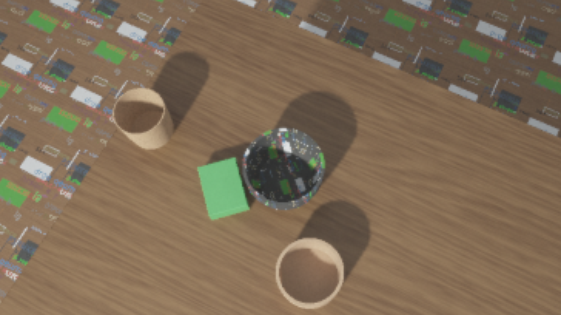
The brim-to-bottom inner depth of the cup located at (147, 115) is 57 mm.
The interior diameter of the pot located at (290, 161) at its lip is 97 mm.
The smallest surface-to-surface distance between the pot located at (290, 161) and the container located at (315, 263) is 44 mm.
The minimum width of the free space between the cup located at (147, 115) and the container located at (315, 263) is 233 mm.
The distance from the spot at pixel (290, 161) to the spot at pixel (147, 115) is 220 mm.
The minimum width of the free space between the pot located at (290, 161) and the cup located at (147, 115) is 120 mm.
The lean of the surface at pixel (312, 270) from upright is 90°.
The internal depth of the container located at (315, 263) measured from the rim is 41 mm.
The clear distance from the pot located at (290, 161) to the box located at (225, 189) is 8 mm.
